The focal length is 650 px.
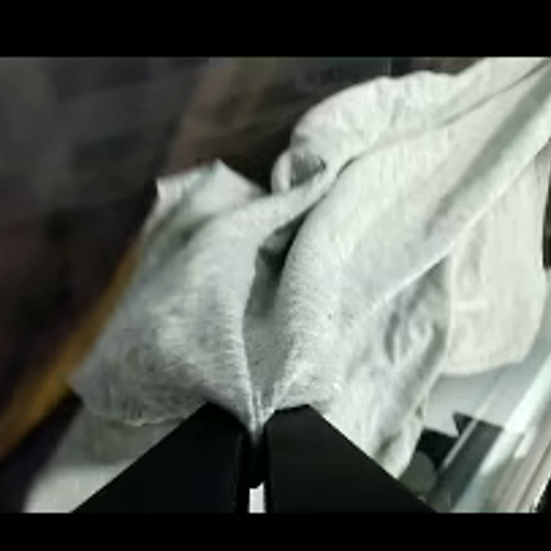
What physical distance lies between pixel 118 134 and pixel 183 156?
3.7 centimetres

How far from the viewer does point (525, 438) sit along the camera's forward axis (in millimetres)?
705

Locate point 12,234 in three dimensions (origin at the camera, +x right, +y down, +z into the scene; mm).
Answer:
(-99, -15, 243)

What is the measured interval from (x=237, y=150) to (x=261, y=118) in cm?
2.5

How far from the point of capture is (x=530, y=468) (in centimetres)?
71.4

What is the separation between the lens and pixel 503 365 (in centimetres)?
66.0

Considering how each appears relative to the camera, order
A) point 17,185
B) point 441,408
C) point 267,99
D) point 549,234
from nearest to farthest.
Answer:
1. point 17,185
2. point 267,99
3. point 441,408
4. point 549,234

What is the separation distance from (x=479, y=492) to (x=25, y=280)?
490 mm

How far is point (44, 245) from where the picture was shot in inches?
9.99

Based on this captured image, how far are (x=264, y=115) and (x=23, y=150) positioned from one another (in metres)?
0.137

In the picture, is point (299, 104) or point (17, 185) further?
point (299, 104)

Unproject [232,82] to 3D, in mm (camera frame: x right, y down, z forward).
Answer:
(-21, -94, 319)

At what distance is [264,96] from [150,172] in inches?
3.32

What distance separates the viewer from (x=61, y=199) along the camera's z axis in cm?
25.7

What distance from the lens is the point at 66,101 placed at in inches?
9.93

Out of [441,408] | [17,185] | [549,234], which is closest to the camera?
[17,185]

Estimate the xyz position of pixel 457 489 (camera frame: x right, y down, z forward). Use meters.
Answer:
(0.160, 0.188, 0.572)

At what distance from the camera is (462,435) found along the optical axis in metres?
0.606

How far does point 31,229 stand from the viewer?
0.248 m

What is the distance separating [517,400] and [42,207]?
566 mm

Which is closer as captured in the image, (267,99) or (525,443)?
(267,99)

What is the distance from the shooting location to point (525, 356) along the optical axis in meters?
0.718

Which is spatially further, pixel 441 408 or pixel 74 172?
pixel 441 408
